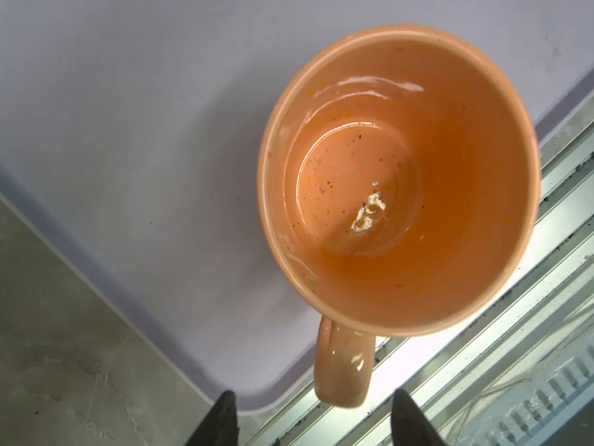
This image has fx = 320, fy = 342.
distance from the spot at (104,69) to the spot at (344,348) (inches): 7.6
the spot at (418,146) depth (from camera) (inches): 6.1
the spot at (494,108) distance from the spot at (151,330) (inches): 8.0
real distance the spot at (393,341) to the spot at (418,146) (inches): 4.7
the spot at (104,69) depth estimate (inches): 7.4
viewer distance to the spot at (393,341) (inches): 8.0
